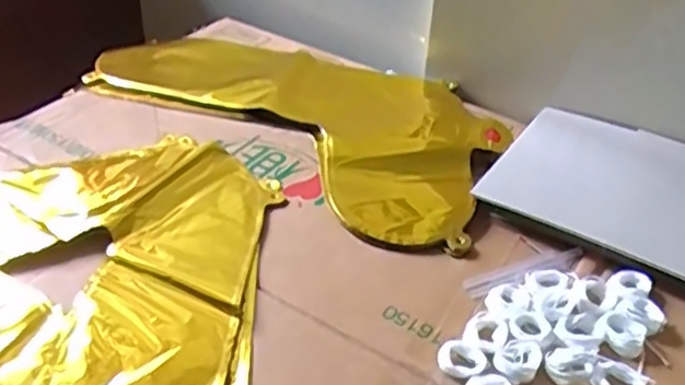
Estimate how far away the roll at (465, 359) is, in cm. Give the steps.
Edges: (437, 360), (487, 360)
True span ≈ 3.1 cm
Apparent span = 487 - 437 = 50 px
Focal length ≈ 720 px
Distance from the camera = focal length × true span / apparent span = 720 × 3.1 / 50 = 44.6 cm
